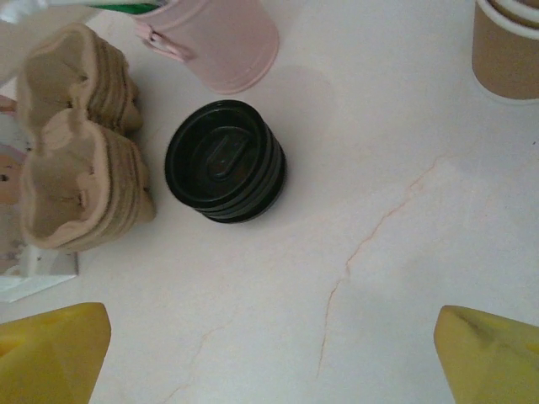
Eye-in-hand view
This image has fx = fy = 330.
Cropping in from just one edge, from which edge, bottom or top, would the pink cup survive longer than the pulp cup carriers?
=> bottom
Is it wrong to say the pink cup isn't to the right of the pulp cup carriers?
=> yes
